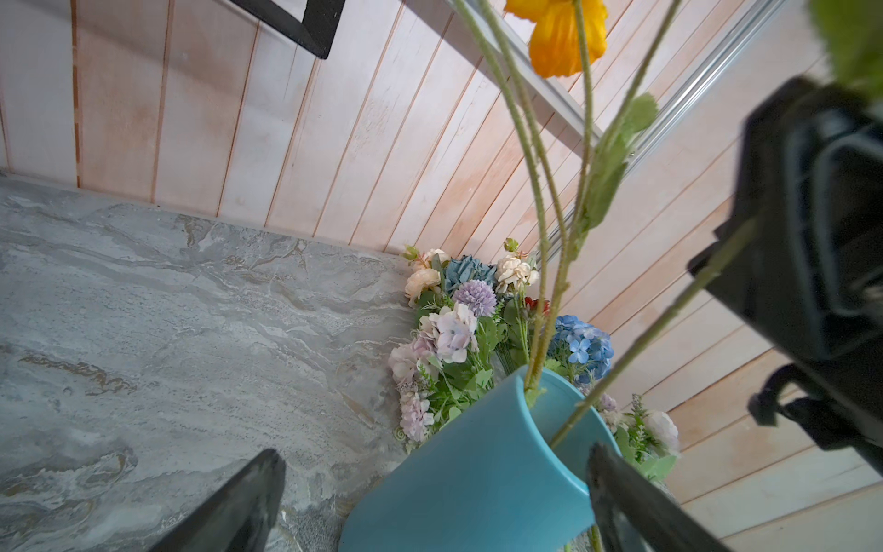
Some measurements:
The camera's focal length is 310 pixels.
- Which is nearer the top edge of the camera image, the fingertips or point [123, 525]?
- the fingertips
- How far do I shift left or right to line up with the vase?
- right by 2.6 centimeters
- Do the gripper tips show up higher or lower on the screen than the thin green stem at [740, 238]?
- lower
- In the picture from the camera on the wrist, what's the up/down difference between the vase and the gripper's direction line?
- down by 6.6 centimeters
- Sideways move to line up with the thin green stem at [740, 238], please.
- right by 10.5 centimeters
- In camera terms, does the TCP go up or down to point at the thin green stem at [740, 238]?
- up
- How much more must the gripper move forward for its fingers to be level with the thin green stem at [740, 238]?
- around 3.7 centimeters
